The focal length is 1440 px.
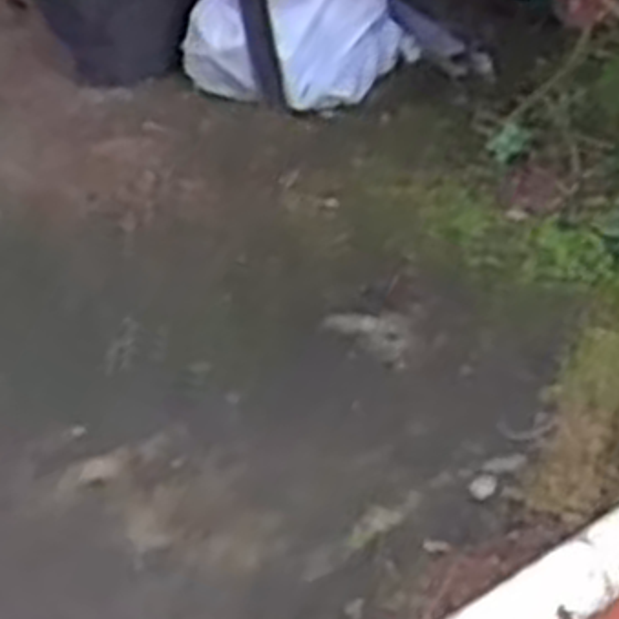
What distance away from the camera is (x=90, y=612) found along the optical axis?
1.189 m

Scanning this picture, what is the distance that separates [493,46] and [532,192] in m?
0.338

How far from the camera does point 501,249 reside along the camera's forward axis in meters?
1.627

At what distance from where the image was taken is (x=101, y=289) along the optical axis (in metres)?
1.697

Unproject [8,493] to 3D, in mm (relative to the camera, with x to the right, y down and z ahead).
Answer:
(-280, 173, 1381)

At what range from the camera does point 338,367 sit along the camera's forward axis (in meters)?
1.515

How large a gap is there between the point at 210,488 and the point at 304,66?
29.74 inches

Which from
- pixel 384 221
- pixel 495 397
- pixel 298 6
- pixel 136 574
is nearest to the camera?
pixel 136 574

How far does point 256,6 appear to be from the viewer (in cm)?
189.5

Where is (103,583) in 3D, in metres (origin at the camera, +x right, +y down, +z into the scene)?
(-0.170, 0.227, 1.214)

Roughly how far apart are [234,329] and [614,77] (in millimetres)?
662

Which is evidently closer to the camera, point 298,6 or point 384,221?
point 384,221

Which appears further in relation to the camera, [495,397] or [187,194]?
[187,194]

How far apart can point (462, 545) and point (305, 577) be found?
0.477 feet

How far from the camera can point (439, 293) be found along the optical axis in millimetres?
1573

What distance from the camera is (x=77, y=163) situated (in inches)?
71.76

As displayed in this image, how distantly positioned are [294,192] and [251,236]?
86mm

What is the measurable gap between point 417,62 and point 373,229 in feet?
1.245

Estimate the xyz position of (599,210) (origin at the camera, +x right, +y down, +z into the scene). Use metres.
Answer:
(0.334, -0.114, 1.642)

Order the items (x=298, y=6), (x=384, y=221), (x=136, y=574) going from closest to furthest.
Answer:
(x=136, y=574), (x=384, y=221), (x=298, y=6)

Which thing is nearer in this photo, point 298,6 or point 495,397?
point 495,397

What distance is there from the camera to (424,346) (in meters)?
1.473

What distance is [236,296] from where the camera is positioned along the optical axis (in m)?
1.537
